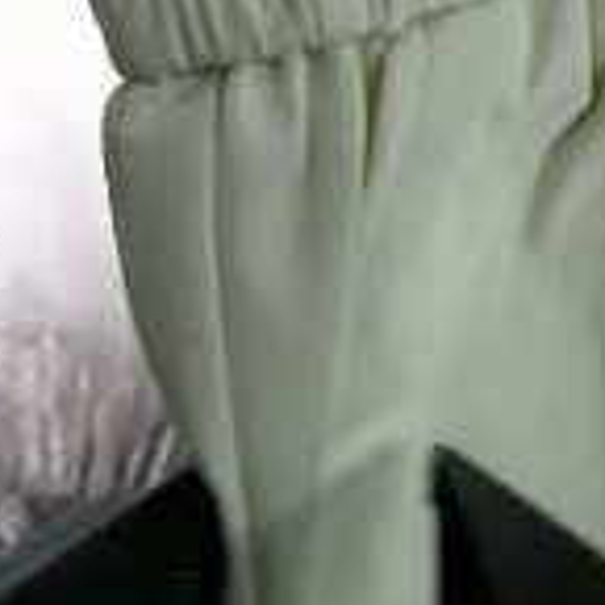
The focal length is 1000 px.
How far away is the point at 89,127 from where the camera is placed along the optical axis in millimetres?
159

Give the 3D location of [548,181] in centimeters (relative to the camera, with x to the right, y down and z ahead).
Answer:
(5.0, -2.4, 20.3)

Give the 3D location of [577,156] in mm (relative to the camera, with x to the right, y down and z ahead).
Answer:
(56, -30, 205)

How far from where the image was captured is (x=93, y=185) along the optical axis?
16.2cm

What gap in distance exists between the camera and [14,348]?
0.162 metres

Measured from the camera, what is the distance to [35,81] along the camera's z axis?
0.155 metres

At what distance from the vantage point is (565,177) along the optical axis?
0.204 metres

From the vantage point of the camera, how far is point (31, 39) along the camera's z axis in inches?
6.06

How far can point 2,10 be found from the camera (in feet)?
0.493

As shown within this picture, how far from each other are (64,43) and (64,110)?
0.033 feet

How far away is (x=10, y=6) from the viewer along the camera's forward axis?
150mm

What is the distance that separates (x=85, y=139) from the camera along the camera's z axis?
159 millimetres

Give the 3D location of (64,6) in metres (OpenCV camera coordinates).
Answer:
(-0.036, -0.045, 0.154)
